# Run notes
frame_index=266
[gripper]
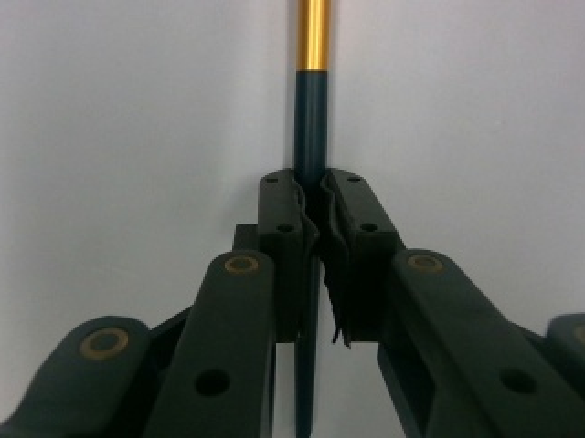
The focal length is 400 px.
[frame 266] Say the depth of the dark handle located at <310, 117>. About 0.097 meters.
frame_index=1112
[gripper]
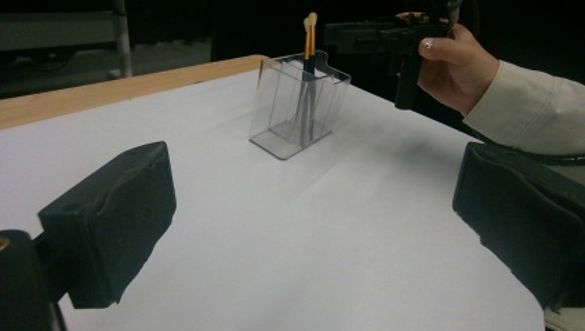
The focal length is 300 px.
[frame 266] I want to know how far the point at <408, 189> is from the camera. The depth is 0.108 meters.
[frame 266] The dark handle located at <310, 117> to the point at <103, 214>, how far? Best guess: 0.060 meters.
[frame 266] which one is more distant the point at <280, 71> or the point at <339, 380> Looks like the point at <339, 380>.
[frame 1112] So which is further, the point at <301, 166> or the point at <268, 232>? The point at <301, 166> is more distant.
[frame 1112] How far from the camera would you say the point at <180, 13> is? Around 2.299 meters.
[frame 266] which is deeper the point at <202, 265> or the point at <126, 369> The point at <202, 265> is further away.
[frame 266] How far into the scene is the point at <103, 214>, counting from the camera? Its depth is about 0.104 meters.
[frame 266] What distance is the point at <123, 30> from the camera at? Depth: 0.092 meters.
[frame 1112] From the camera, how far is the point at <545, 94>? It's 0.321 meters away.
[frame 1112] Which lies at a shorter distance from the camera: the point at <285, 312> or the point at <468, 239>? The closer one is the point at <285, 312>.
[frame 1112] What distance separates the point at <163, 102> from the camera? About 0.412 meters.
